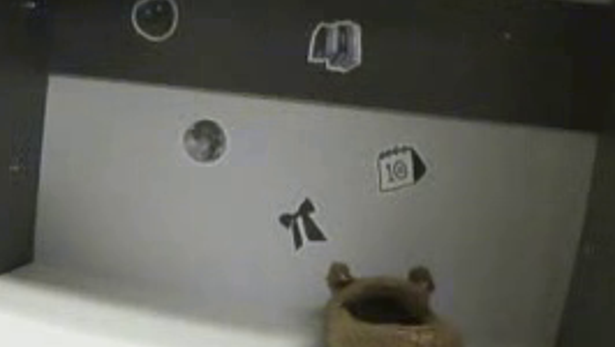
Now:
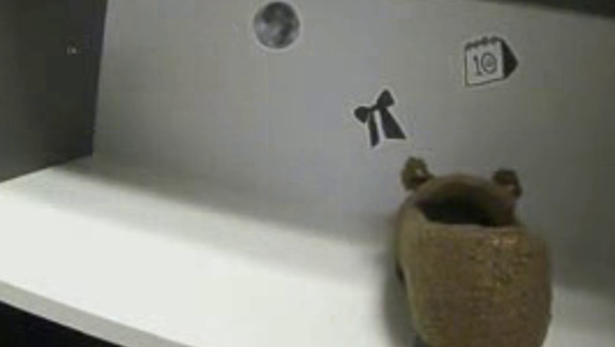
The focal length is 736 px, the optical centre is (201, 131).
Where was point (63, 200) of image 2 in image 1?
[15, 306]
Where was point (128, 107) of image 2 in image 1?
[66, 219]
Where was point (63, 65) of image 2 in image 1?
[5, 181]
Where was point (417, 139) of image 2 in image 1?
[337, 243]
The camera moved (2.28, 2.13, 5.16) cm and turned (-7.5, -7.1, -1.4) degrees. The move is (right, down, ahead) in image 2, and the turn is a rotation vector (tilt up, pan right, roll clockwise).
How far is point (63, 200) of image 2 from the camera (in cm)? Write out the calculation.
Same point in image 1: (15, 306)
Lens distortion: too large to triangulate
Depth ≈ 55.0 cm
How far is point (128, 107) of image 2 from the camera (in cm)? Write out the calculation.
Same point in image 1: (66, 219)
Lens distortion: too large to triangulate
Depth ≈ 66.9 cm
